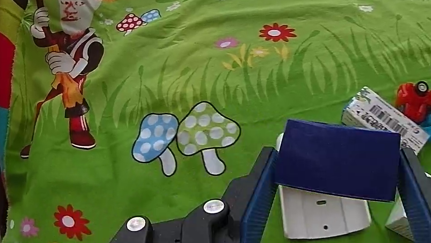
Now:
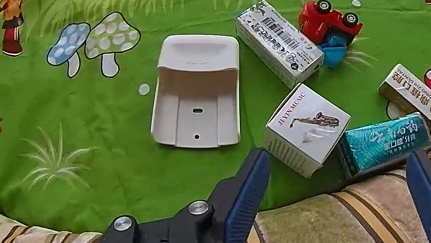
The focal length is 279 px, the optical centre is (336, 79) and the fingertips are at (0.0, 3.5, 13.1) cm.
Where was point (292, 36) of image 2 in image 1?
[400, 122]
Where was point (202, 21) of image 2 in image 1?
[304, 108]
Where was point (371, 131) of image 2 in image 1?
out of view
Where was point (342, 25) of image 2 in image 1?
out of view
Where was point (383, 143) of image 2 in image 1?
out of view
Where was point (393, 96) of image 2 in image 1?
out of view
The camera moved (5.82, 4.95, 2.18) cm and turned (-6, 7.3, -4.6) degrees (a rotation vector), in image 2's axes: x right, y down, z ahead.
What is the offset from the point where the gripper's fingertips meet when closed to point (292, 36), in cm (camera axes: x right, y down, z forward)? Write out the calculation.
Same point in image 1: (400, 122)
Lens distortion: small
Without the rotation = (400, 122) rotated by (6, -7.3, 4.6) degrees = (361, 95)
Shift in x = 361 - 292 = 69 px
Pixels from centre = 361 - 336 = 25 px
Depth = (focal length · move right - pixels from centre · move ahead) / shift = (279 · 5.82 - 25 · 2.18) / 69 = (1623.78 - 54.5) / 69 = 1569.28 / 69 = 22.7 cm
Right of the camera = (x - centre x) · depth / focal length = (292 - 336) · 22.7 / 279 = -3.6 cm
Down from the camera = (y - centre y) · depth / focal length = (36 - 79) · 22.7 / 279 = -3.5 cm
Offset = (right, down, depth) - fingertips = (-3.6, -3.5, 22.7) - (0.0, 3.5, 13.1) = (-3.6, -7.0, 9.6) cm
Between the fingers? no
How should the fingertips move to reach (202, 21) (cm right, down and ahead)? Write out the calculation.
Same point in image 1: (304, 108)
Lens distortion: too large to triangulate
Depth ≈ 22.9 cm
Right of the camera ≈ -12.1 cm
Down from the camera ≈ -5.3 cm
Offset = (right, down, depth) - fingertips = (-12.1, -5.3, 22.9) - (0.0, 3.5, 13.1) = (-12.1, -8.8, 9.8) cm
Between the fingers? no
